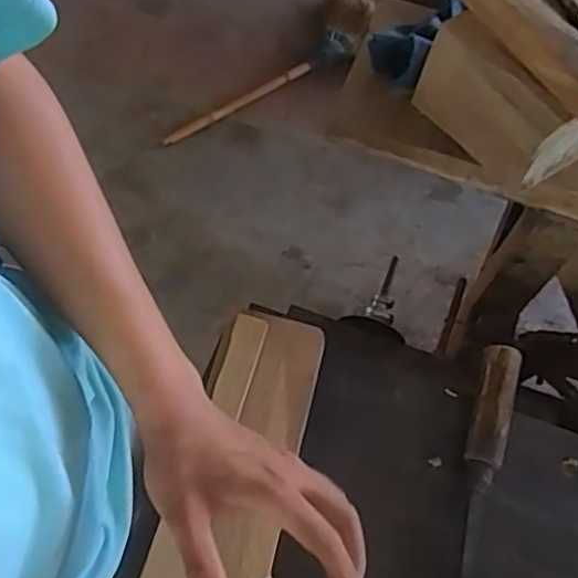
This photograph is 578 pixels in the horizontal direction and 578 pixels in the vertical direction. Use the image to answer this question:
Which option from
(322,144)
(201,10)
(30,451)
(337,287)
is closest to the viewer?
(30,451)

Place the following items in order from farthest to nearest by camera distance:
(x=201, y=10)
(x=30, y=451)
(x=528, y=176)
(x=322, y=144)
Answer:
(x=201, y=10), (x=322, y=144), (x=528, y=176), (x=30, y=451)

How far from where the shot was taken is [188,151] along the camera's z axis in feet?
5.76

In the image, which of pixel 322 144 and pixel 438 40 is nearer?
pixel 438 40

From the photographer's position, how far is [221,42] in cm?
204.4

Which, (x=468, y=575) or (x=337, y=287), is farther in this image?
(x=337, y=287)

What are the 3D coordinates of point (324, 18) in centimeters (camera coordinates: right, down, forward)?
(10.1, -80.9, 198.0)

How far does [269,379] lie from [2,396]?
31.3 centimetres

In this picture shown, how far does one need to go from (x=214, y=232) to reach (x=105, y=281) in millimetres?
1269

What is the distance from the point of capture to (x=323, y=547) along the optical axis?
37.3 centimetres

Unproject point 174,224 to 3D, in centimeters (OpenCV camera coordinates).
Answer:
(-29.2, -16.3, 164.5)

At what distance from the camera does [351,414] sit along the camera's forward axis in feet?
1.95

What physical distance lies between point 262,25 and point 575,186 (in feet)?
5.22

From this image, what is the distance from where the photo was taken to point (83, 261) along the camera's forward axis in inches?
14.85

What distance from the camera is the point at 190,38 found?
2.07 m

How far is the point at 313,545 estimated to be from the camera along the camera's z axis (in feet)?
1.22

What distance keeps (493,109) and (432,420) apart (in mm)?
277

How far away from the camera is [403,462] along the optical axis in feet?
1.91

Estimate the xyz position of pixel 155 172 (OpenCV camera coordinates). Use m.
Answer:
(-0.354, -0.306, 1.714)

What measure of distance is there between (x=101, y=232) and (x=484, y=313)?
0.53m

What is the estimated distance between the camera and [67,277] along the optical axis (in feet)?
1.25

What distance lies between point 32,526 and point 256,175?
1.44 meters

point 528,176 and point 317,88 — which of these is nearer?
point 528,176
